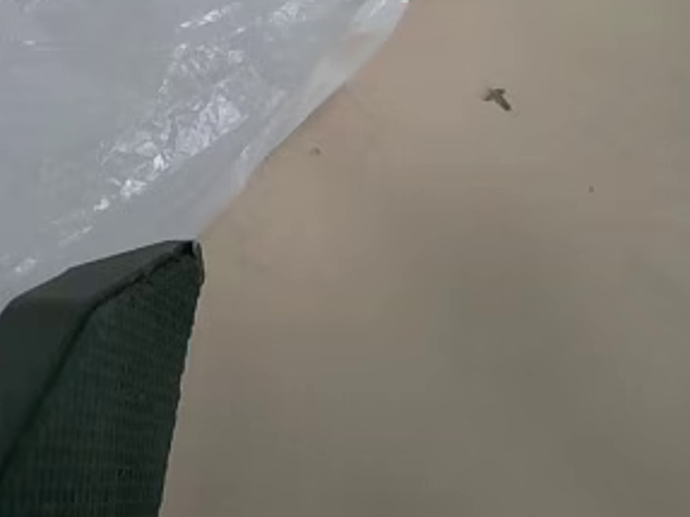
**Question:** I wonder if point [18, 465] is further away from the camera than point [650, 301].
**Answer:** No.

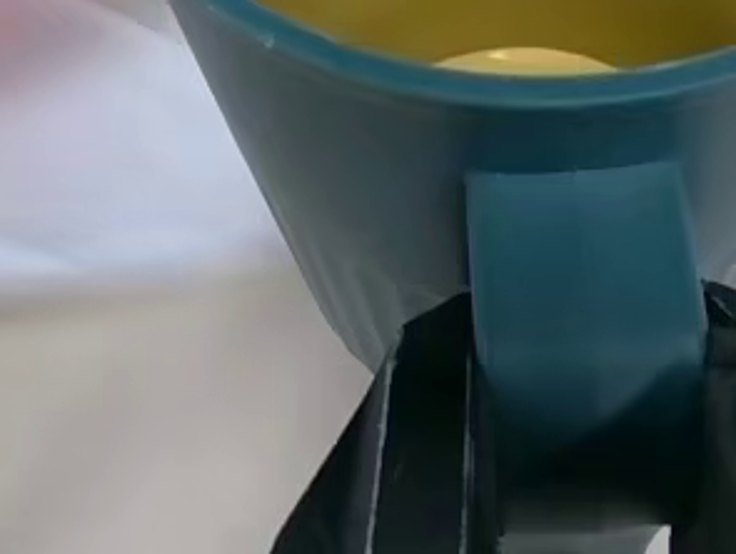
**Question:** I wonder if point [280, 203] is further away from the camera than point [617, 417].
**Answer:** Yes.

